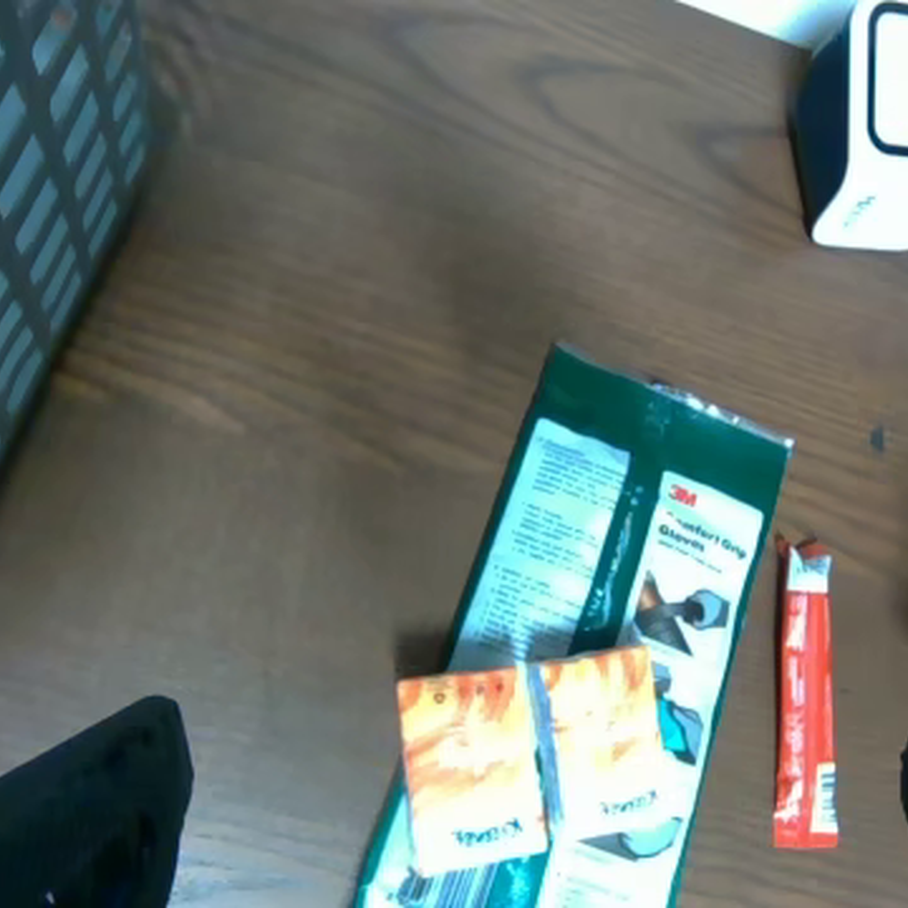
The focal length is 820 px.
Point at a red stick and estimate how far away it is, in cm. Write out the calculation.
Position in the image: (808, 694)
Endpoints: (805, 541), (805, 848)
Span in the image = 848 - 541 = 307 px
Physical span ≈ 15.0 cm
Distance = focal length · physical span / span in the image = 820 · 15.0 / 307 = 40.1 cm
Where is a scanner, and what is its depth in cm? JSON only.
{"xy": [889, 124], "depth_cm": 45.6}
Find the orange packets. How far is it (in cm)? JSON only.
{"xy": [472, 760], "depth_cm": 33.2}
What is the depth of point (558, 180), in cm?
47.0
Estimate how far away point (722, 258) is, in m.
0.483
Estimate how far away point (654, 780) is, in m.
0.345
